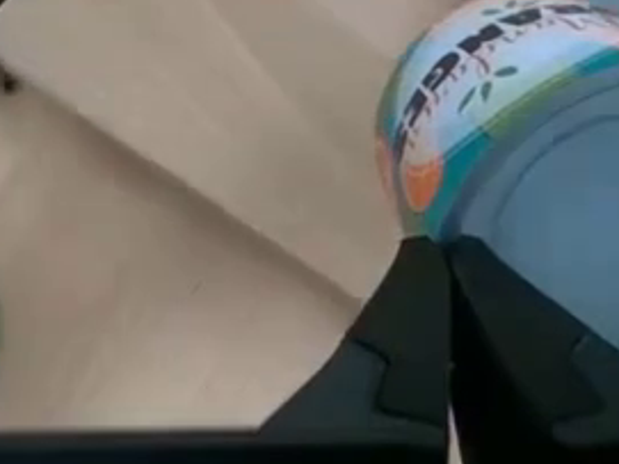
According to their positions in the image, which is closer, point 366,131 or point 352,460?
point 352,460

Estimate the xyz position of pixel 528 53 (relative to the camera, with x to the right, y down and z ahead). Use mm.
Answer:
(35, -28, 113)

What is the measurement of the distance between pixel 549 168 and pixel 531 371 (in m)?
0.050

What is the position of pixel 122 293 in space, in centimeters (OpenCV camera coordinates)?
(-6.2, 2.0, 25.9)

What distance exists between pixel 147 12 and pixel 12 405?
0.132 m

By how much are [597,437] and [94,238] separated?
22.1 cm

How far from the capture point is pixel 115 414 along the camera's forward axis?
258mm

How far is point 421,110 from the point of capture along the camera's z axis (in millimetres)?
126

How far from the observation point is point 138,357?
260 mm

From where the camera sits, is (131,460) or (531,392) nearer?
(131,460)

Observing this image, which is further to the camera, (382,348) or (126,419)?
(126,419)

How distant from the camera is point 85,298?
25.6cm

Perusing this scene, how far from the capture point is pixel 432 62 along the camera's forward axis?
13.1cm

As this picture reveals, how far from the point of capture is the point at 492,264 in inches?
3.75

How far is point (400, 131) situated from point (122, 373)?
16.3 cm

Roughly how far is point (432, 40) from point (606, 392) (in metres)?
0.089

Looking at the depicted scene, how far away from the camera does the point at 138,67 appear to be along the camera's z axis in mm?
216

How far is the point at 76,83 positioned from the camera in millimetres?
211

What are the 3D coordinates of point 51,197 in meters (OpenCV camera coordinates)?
(-0.085, -0.012, 0.253)

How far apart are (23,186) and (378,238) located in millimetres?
117

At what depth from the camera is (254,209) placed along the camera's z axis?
0.225 metres

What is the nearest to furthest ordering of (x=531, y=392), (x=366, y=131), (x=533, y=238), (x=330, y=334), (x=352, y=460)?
(x=352, y=460)
(x=531, y=392)
(x=533, y=238)
(x=366, y=131)
(x=330, y=334)

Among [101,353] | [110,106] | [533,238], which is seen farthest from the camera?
[101,353]
